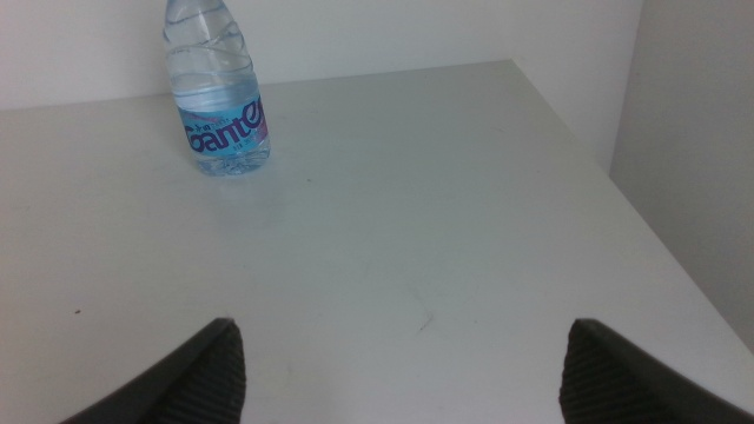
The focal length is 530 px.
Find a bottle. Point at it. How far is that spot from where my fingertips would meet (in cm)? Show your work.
Where the fingertips would meet: pixel (401, 358), depth ≈ 11.9 cm
Bottle: pixel (210, 68), depth ≈ 40.8 cm
Ahead = object depth - fingertip depth = 40.8 - 11.9 = 28.9 cm
Right of the fingertips ≈ -12.9 cm
Down from the fingertips ≈ -14.4 cm
Total distance = √(ahead² + right² + down²) = √(28.9² + (-12.9)² + (-14.4)²) = 34.8 cm
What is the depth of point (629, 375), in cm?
9.0
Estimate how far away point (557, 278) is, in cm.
33.1
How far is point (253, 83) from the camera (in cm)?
44.4
